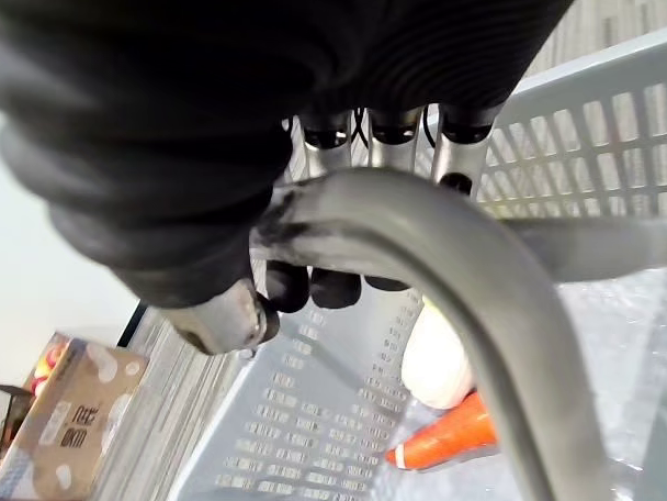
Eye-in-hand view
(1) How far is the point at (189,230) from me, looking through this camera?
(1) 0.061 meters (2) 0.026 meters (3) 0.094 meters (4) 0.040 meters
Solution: 1
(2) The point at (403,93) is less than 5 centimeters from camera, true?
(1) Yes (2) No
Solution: 2
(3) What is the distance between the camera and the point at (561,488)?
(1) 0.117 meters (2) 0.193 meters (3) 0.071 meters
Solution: 3
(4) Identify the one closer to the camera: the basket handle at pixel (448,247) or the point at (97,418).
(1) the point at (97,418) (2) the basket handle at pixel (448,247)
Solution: 2
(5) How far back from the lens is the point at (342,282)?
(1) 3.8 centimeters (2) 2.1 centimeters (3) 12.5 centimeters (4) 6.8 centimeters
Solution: 3
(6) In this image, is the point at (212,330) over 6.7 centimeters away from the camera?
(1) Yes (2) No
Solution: 1
